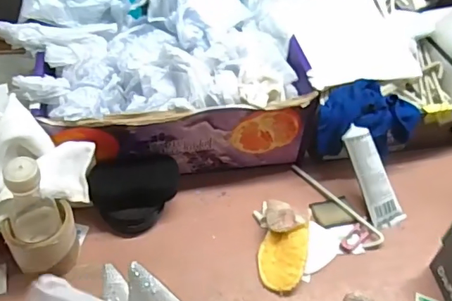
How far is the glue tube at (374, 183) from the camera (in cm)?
69.4
